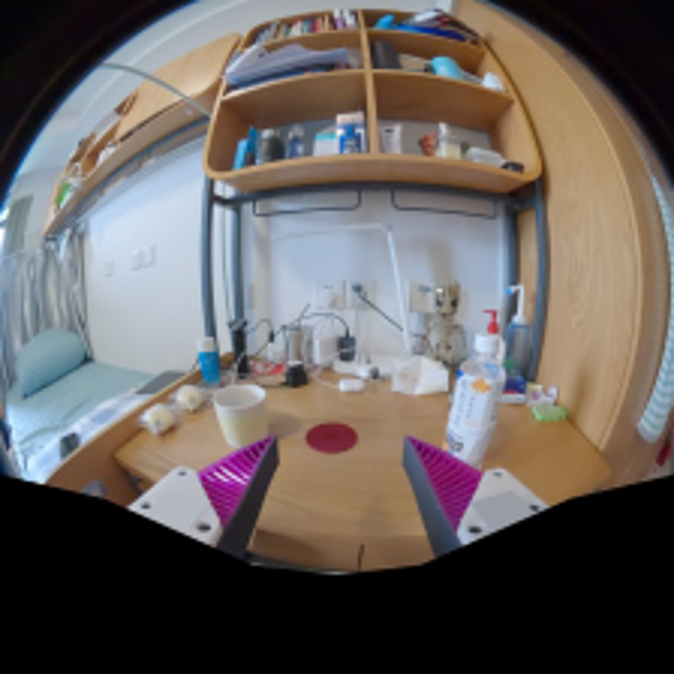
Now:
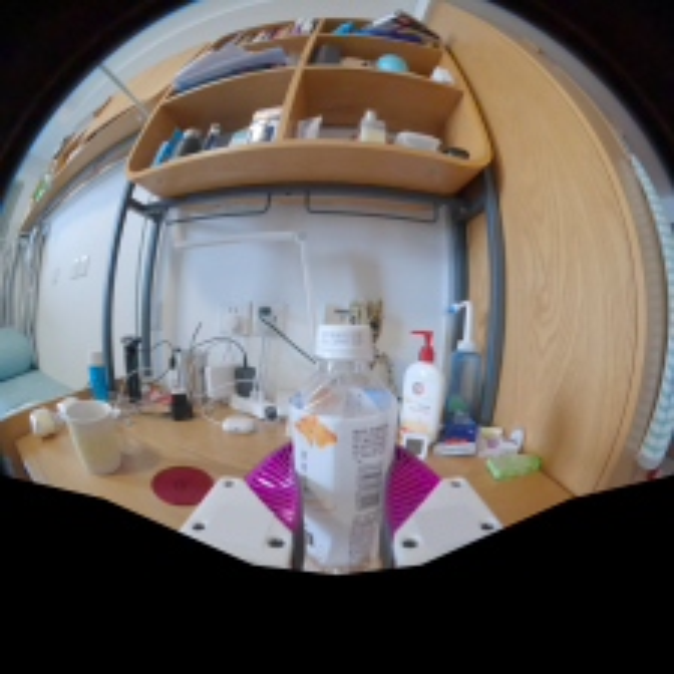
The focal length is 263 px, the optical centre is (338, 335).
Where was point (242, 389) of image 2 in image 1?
[344, 355]
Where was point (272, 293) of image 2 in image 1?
[361, 272]
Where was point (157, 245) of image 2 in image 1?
[242, 233]
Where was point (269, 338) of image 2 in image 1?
[362, 310]
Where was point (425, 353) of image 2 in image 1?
[492, 326]
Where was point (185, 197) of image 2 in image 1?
[272, 191]
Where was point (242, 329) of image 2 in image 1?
[337, 303]
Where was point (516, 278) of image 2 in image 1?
[557, 271]
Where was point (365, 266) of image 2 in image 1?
[439, 249]
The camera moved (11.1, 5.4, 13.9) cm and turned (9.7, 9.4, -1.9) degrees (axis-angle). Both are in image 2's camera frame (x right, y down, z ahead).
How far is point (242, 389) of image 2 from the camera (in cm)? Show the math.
In image 1: (344, 355)
Lens distortion: too large to triangulate
Estimated depth ≈ 54.5 cm
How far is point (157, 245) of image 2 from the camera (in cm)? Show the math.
In image 1: (242, 233)
Lens distortion: too large to triangulate
Estimated depth ≈ 60.2 cm
